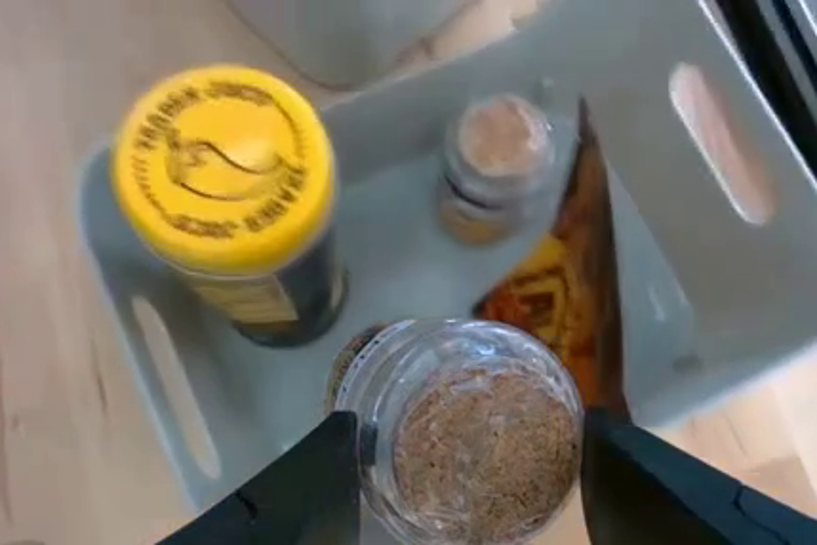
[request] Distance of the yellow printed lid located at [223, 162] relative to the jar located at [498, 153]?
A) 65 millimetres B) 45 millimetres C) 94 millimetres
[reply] C
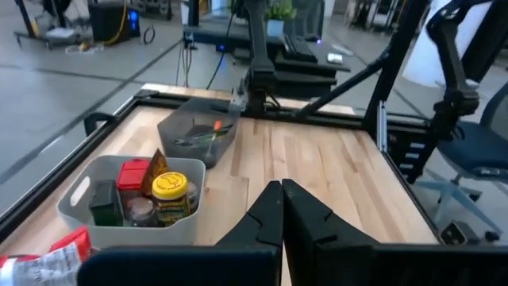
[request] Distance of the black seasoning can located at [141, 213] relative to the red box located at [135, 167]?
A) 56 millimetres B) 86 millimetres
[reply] B
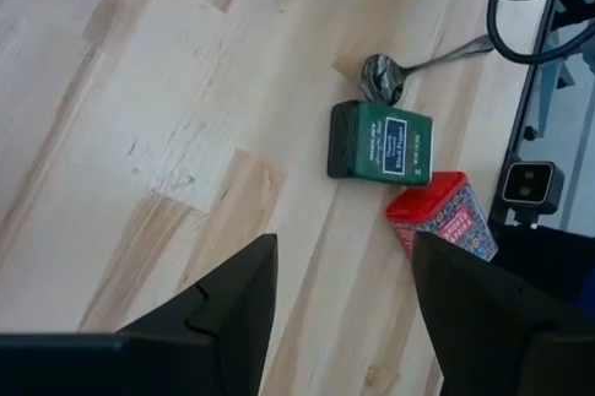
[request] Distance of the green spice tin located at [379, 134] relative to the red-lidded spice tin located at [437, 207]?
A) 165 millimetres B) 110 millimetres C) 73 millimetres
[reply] C
